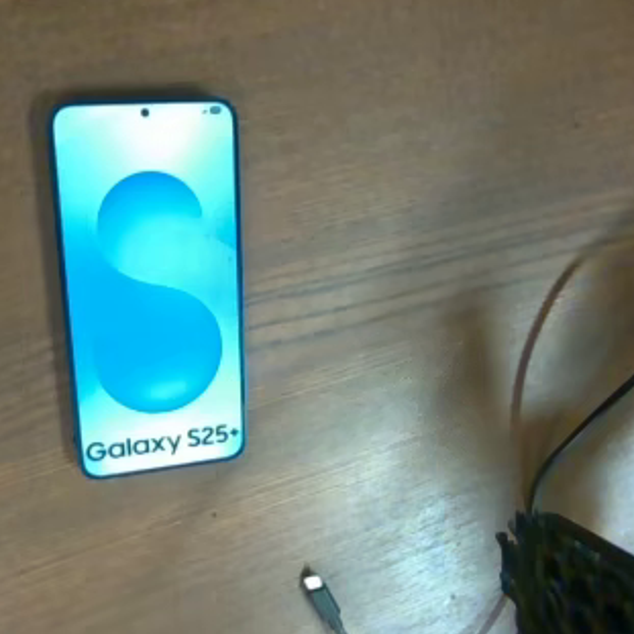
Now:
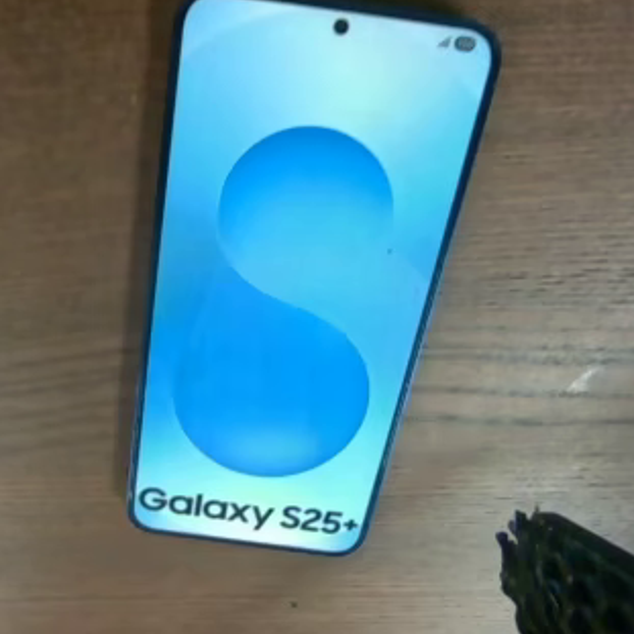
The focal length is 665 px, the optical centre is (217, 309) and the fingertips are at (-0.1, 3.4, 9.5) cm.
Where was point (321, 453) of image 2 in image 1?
[202, 383]
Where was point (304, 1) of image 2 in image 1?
[121, 101]
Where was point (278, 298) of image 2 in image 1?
[150, 283]
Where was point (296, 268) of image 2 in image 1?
[155, 261]
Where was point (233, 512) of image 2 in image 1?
[154, 445]
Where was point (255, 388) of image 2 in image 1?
[150, 348]
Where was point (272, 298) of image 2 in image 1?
[146, 284]
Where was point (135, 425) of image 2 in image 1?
[72, 400]
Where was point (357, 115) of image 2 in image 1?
[167, 160]
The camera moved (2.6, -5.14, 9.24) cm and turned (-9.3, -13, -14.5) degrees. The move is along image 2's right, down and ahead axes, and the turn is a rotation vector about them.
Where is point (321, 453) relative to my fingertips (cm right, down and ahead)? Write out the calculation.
Match in image 1: (202, 383)
Lens distortion: small
Without the rotation = (202, 383) rotated by (9.3, 13, 14.5) degrees = (348, 289)
Shift in y = 289 - 453 = -164 px
Pixels from centre = 289 - 309 = -20 px
Depth = (focal length * move down - pixels from centre * move ahead) / shift = (665 * (-5.14) - (-20) * 9.24) / (-164) = (-3418.1 - (-184.8)) / (-164) = -3233.3 / (-164) = 19.7 cm
Right of the camera = (x - centre x) * depth / focal length = (321 - 217) * 19.7 / 665 = 3.1 cm
Down from the camera = (y - centre y) * depth / focal length = (453 - 309) * 19.7 / 665 = 4.3 cm
Offset = (right, down, depth) - fingertips = (3.1, 4.3, 19.7) - (-0.1, 3.4, 9.5) = (3.2, 0.9, 10.2) cm
Between the fingers? no
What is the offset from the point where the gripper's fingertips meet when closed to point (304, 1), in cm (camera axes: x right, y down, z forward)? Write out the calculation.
Match in image 1: (121, 101)
Lens distortion: small
Without the rotation = (121, 101) rotated by (9.3, 13, 14.5) degrees = (344, -24)
Shift in x = 344 - 304 = 40 px
Pixels from centre = 344 - 217 = 127 px
Depth = (focal length * move right - pixels from centre * move ahead) / shift = (665 * 2.6 - 127 * 9.24) / 40 = (1729 - 1173.48) / 40 = 555.52 / 40 = 13.9 cm
Right of the camera = (x - centre x) * depth / focal length = (304 - 217) * 13.9 / 665 = 1.8 cm
Down from the camera = (y - centre y) * depth / focal length = (1 - 309) * 13.9 / 665 = -6.4 cm
Offset = (right, down, depth) - fingertips = (1.8, -6.4, 13.9) - (-0.1, 3.4, 9.5) = (1.9, -9.8, 4.4) cm
Between the fingers? no
